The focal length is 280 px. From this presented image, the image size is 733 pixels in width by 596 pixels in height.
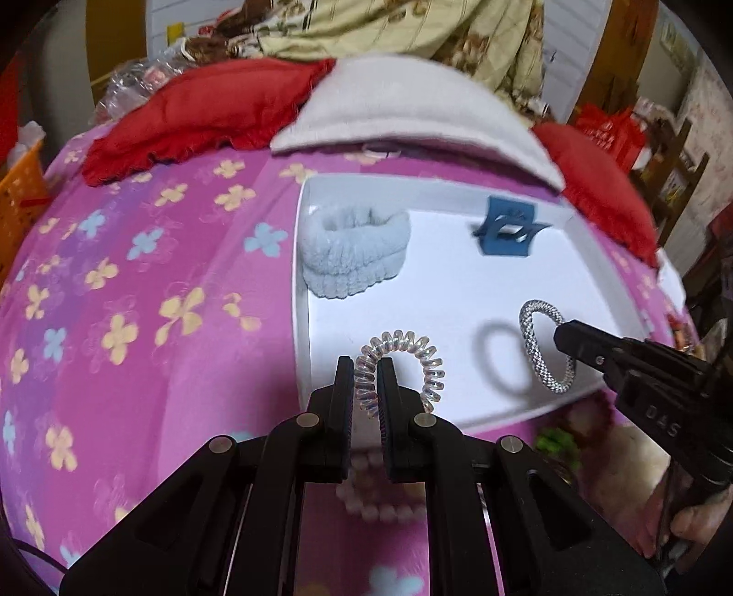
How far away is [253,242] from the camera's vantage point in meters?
0.215

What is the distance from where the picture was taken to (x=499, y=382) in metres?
0.174

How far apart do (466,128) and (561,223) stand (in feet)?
0.580

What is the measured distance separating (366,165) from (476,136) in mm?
152

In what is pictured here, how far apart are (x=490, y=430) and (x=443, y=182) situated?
0.716 feet

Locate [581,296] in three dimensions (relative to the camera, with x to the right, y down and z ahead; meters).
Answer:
(0.238, -0.004, 0.241)

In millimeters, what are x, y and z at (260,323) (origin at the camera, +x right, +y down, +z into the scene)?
(-67, 15, 177)

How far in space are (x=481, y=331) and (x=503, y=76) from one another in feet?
3.162

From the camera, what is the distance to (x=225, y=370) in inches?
6.13

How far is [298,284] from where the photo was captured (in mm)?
165

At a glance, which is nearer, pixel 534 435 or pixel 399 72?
pixel 534 435

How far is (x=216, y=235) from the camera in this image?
0.707ft

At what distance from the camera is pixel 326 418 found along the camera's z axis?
8.0 centimetres

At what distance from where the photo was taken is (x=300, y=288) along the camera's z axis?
17.0cm

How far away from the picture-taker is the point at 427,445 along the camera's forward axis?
0.068 m

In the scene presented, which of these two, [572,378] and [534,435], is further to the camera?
[534,435]

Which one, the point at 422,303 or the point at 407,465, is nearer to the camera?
the point at 407,465
